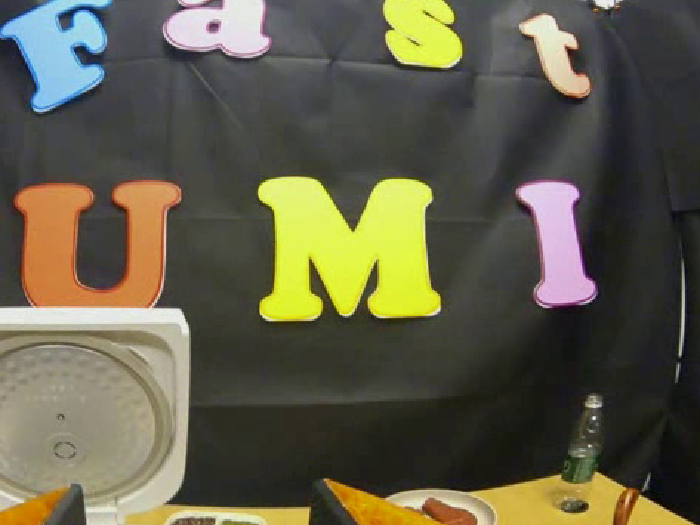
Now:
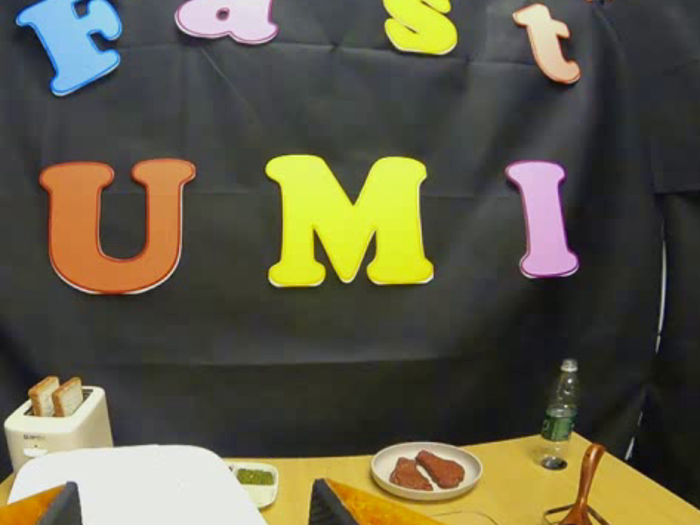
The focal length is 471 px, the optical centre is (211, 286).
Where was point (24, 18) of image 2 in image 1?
[7, 30]
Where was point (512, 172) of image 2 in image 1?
[523, 193]
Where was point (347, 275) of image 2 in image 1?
[346, 308]
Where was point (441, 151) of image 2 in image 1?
[448, 172]
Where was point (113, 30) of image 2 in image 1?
[97, 43]
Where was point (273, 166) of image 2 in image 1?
[265, 189]
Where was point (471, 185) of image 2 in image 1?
[480, 209]
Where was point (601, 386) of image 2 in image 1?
[620, 420]
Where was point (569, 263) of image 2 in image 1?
[586, 290]
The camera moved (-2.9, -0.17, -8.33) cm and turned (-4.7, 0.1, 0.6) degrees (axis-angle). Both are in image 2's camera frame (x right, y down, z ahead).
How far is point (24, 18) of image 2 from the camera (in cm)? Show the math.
In image 1: (7, 30)
Lens distortion: too large to triangulate
Estimated depth ~ 86.1 cm
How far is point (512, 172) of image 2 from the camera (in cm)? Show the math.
In image 1: (523, 193)
Lens distortion: too large to triangulate
Estimated depth ~ 84.3 cm
